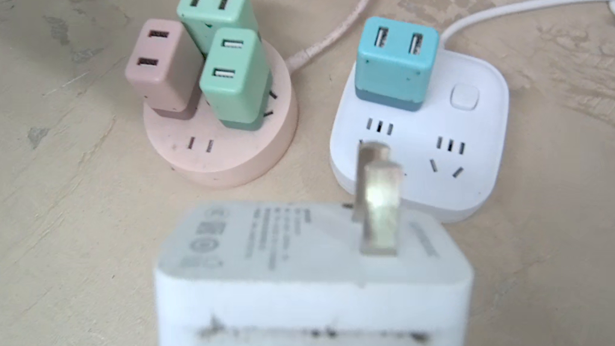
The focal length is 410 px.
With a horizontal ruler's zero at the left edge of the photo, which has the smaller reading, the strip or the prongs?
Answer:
The prongs.
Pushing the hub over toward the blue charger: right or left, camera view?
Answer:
Right.
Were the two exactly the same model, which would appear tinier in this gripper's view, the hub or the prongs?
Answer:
The hub.
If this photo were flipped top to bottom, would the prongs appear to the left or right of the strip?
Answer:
Left.
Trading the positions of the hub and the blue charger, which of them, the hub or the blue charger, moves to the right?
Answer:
The hub.
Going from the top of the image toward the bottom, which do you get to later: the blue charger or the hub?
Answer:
The hub.
